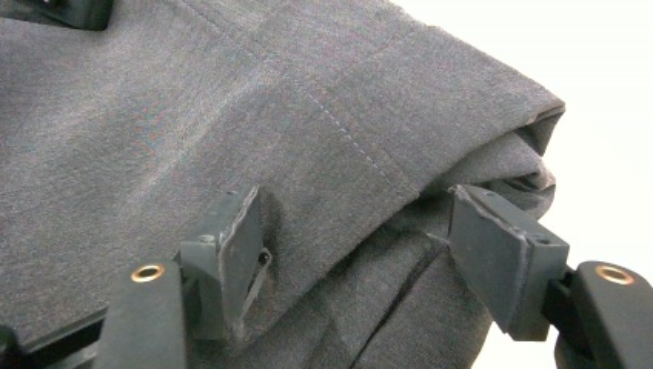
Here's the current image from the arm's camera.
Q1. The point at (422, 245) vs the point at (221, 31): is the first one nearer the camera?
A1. yes

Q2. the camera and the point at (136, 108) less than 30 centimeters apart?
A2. yes

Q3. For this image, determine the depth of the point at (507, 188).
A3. ~10.5 centimeters

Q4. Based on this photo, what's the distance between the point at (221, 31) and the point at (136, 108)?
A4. ~5.6 centimeters

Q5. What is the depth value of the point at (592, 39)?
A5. ~17.8 centimeters

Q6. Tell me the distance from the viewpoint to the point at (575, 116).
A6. ~15.5 centimeters

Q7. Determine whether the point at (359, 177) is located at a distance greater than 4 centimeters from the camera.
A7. yes

